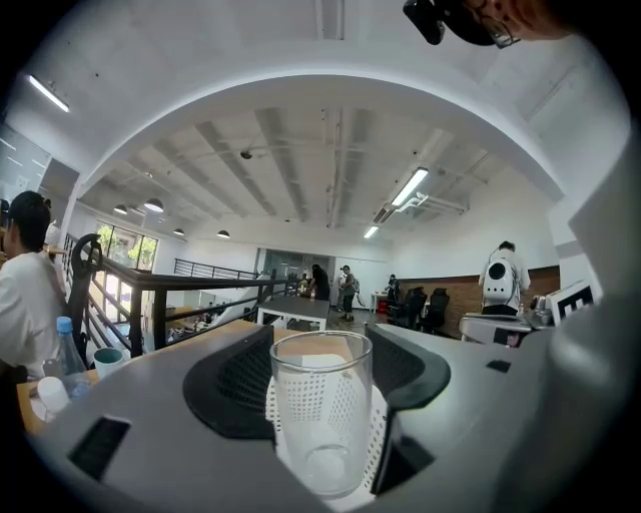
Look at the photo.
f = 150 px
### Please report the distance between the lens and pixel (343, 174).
roughly 3.13 m

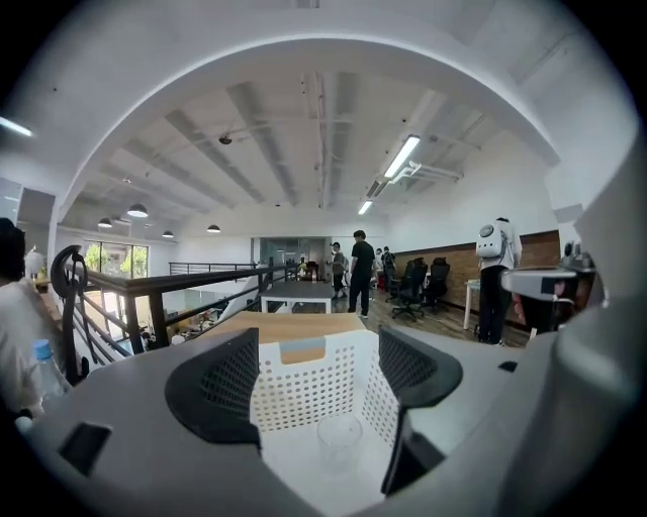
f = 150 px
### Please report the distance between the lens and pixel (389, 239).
roughly 6.06 m

